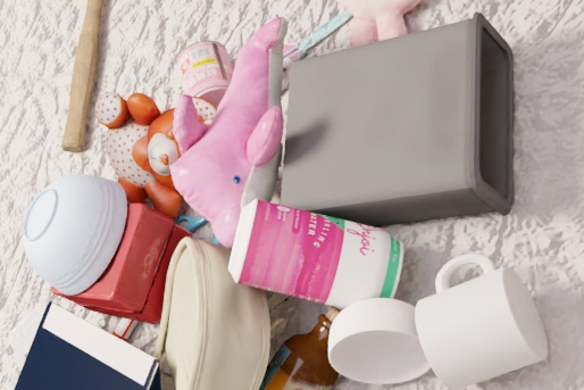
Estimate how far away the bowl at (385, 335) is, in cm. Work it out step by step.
Edges: (327, 357), (426, 358)
True size ~ 9.8 cm
Size in the image = sqrt((426 - 327)**2 + (358 - 357)**2) = 99 px
Focal length ~ 1040 px
Depth = focal length * true size / size in the image = 1040 * 9.8 / 99 = 102.9 cm
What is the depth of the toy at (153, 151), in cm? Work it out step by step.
Edges: (154, 101), (154, 209)
True size ~ 13.2 cm
Size in the image = 209 - 101 = 108 px
Depth = focal length * true size / size in the image = 1040 * 13.2 / 108 = 127.1 cm
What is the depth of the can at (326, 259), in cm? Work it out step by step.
Edges: (234, 238), (399, 277)
True size ~ 17.3 cm
Size in the image = sqrt((399 - 234)**2 + (277 - 238)**2) = 170 px
Depth = focal length * true size / size in the image = 1040 * 17.3 / 170 = 105.8 cm
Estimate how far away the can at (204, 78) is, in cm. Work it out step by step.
Edges: (213, 41), (213, 107)
True size ~ 8.1 cm
Size in the image = 107 - 41 = 66 px
Depth = focal length * true size / size in the image = 1040 * 8.1 / 66 = 127.6 cm
